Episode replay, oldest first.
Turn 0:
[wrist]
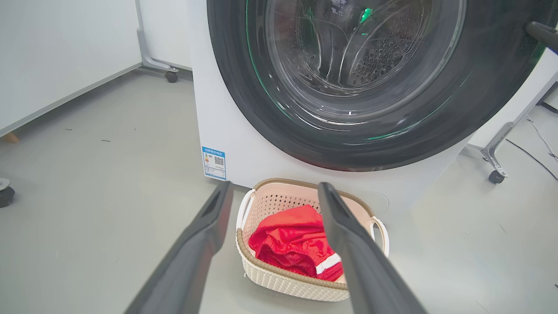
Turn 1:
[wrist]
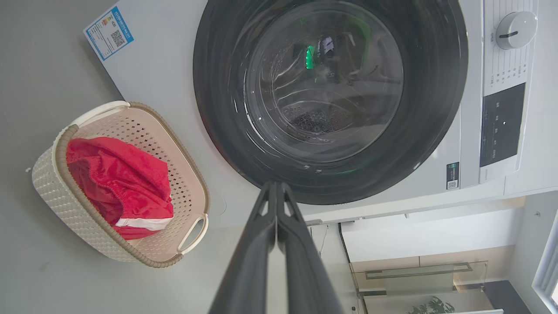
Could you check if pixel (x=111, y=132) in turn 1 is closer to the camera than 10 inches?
No.
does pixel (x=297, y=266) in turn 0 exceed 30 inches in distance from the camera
No.
